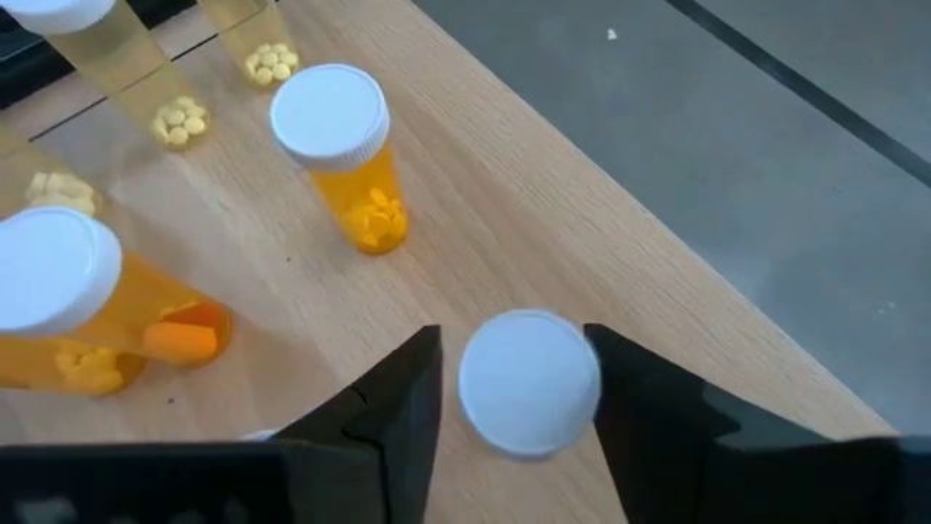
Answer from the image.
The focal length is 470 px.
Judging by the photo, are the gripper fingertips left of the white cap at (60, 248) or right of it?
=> Right.
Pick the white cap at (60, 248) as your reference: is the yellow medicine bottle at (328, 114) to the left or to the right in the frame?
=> Right.
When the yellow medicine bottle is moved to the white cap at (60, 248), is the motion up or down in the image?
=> Down.
